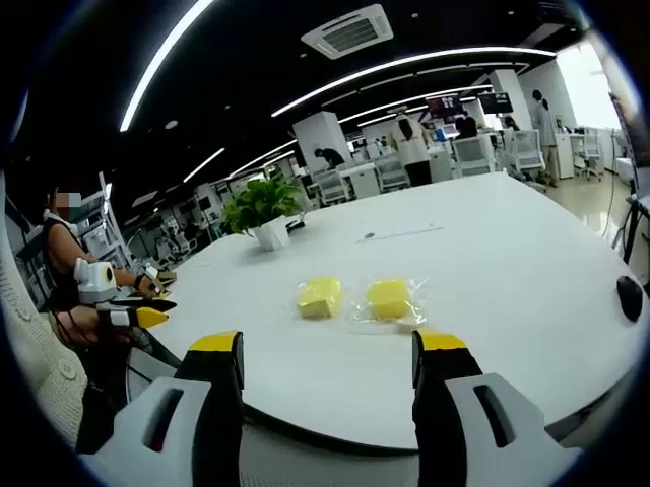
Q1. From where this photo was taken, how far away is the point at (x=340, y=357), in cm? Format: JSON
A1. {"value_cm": 30.4}

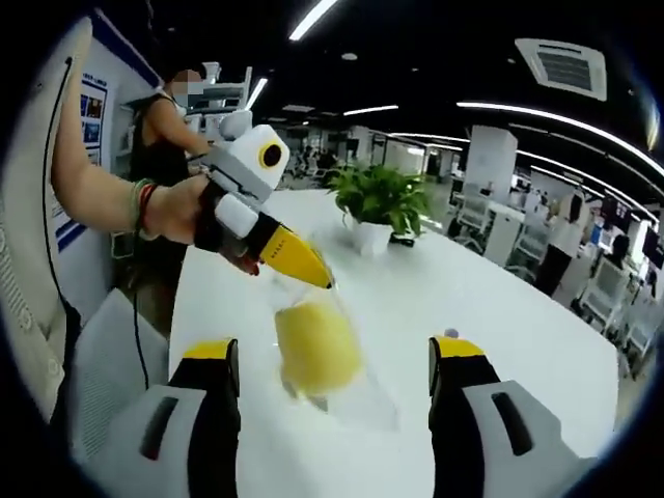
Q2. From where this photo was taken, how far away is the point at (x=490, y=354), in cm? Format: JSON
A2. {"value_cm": 36.4}

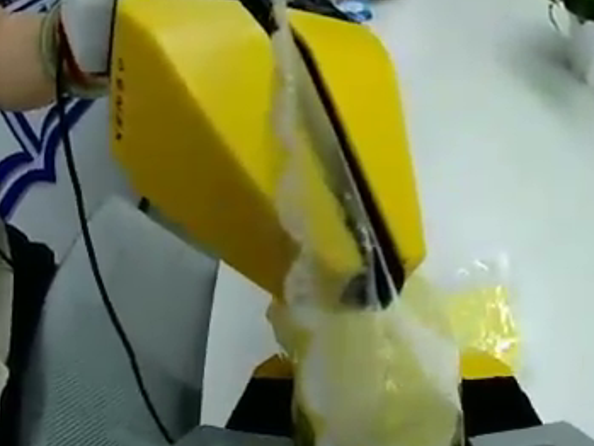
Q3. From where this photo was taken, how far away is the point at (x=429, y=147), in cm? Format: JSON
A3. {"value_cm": 47.2}

